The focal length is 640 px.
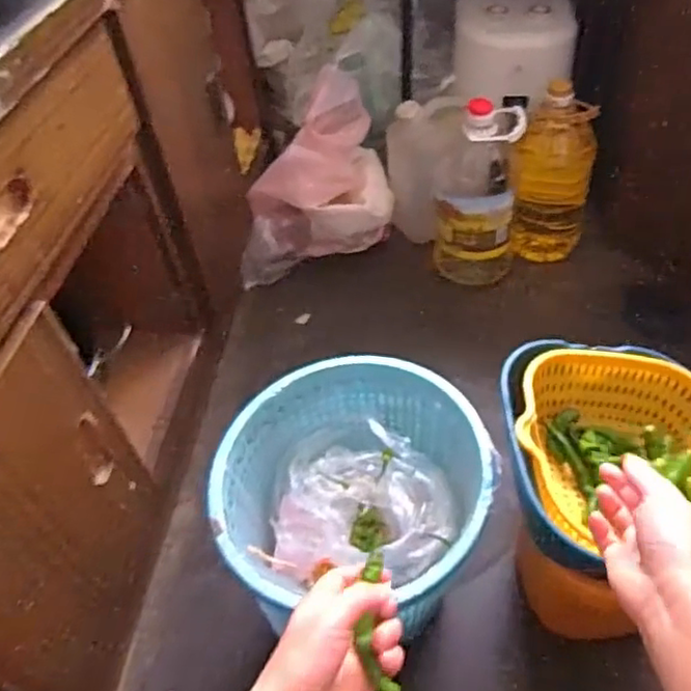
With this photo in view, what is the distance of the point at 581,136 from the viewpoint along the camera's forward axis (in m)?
1.075

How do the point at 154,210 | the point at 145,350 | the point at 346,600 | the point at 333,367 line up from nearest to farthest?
1. the point at 346,600
2. the point at 333,367
3. the point at 154,210
4. the point at 145,350

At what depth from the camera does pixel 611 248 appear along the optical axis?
1.180 meters

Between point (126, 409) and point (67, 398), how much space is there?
334 mm

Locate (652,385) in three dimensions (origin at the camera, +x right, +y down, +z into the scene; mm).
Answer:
(355, 46, 712)

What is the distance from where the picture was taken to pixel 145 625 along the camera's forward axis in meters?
0.904

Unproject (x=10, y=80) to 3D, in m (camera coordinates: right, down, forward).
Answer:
(-0.267, -0.217, 0.537)

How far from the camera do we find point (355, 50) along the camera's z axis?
1.171 meters

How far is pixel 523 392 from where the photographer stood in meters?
0.644

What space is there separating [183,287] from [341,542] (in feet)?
1.573

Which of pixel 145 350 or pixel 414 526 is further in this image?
pixel 145 350

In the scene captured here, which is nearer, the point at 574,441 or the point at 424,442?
the point at 574,441

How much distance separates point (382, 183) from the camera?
1.253 meters

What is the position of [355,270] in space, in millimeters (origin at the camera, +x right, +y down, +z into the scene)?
(25, -159, 1324)

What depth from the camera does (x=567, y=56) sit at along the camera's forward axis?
1.170 m

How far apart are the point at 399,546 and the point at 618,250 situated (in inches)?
30.28

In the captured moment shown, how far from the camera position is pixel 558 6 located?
1.136m

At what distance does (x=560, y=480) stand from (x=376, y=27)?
958mm

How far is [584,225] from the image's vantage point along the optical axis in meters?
1.196

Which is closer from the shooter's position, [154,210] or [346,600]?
[346,600]

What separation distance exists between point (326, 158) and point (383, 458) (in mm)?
683

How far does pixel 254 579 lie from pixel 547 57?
41.71 inches

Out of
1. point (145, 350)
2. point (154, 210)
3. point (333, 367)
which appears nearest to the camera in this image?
point (333, 367)
